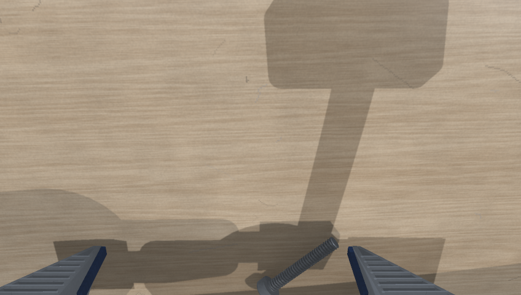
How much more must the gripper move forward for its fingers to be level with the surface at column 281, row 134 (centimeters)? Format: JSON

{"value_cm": 0.7}

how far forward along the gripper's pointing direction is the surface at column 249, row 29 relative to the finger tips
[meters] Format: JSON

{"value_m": 0.006}

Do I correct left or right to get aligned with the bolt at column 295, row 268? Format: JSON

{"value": "right"}

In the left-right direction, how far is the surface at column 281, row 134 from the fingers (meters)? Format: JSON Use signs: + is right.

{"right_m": 0.023}

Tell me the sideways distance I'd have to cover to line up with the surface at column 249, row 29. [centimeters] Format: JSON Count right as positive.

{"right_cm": 1.0}

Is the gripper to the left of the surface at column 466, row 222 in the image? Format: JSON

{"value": true}

